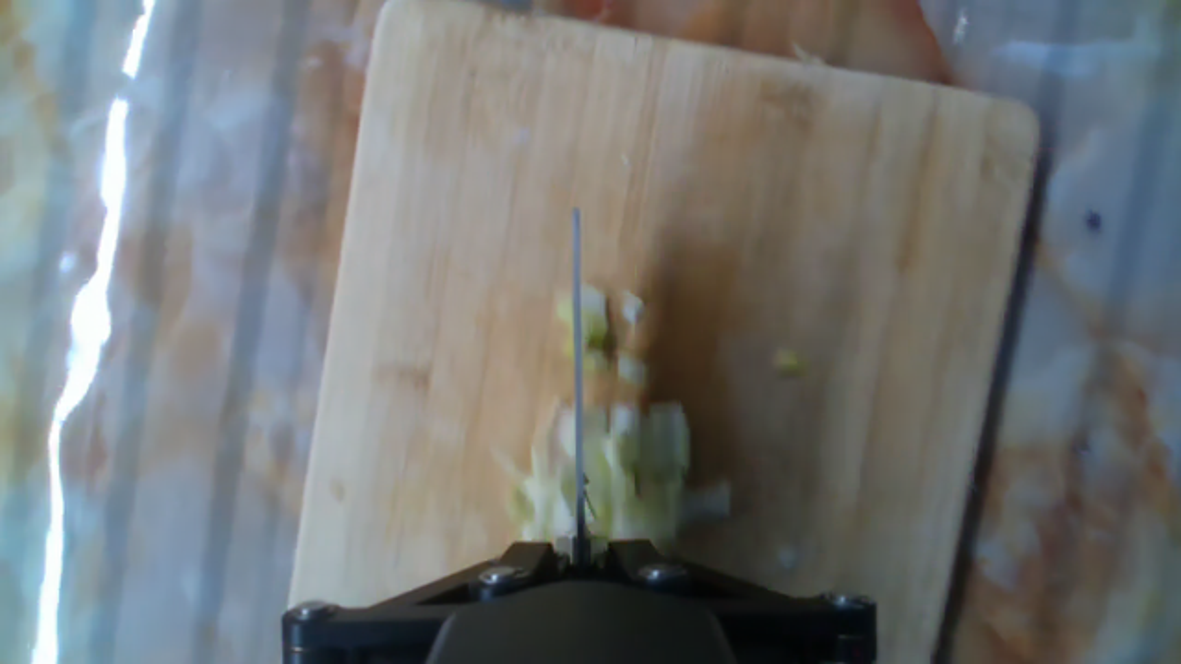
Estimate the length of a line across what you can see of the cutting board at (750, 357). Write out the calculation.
Physical size ≈ 23.5 cm
Edges: (337, 295), (986, 393)
Size in pixels = √((986 − 337)² + (393 − 295)²) = 656 px
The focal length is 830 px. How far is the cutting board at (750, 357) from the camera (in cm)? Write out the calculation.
Distance = focal length × physical size ÷ size in pixels = 830 × 23.5 ÷ 656 = 29.7 cm
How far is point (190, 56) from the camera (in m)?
0.31
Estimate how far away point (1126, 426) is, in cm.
31.6
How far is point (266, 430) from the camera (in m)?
0.32
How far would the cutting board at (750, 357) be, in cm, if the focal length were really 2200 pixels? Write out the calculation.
Distance = focal length × physical size ÷ size in pixels = 2200 × 23.5 ÷ 656 = 78.8 cm
